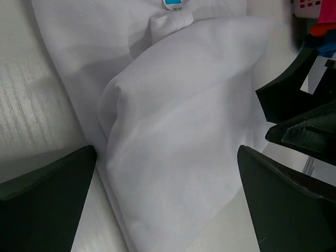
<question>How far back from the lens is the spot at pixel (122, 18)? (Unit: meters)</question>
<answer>~0.154 m</answer>
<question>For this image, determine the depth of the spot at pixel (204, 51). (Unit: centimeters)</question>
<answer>~18.1 cm</answer>
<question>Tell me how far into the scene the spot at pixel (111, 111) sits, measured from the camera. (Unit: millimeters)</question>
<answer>~141 mm</answer>
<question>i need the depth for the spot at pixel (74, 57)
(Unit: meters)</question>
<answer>~0.134 m</answer>
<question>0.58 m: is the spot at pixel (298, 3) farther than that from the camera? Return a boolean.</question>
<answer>false</answer>
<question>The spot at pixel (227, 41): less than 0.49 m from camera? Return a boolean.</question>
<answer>true</answer>
